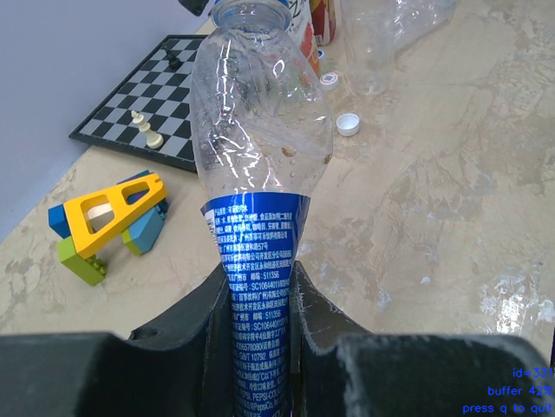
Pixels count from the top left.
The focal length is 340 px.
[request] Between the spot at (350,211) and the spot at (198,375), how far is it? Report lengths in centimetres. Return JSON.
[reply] {"result_cm": 34.6}
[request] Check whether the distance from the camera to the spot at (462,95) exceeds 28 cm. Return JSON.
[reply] {"result": true}
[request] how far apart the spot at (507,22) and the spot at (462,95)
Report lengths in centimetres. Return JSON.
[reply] {"result_cm": 17.5}
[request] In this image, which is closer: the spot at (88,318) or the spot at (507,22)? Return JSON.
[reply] {"result": "spot at (88,318)"}
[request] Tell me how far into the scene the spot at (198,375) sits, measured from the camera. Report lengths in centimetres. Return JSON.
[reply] {"result_cm": 6.8}
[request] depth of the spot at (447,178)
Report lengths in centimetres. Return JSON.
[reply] {"result_cm": 39.2}
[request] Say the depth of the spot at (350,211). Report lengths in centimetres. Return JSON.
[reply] {"result_cm": 39.9}
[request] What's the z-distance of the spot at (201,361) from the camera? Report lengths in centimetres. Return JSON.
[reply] {"result_cm": 7.0}
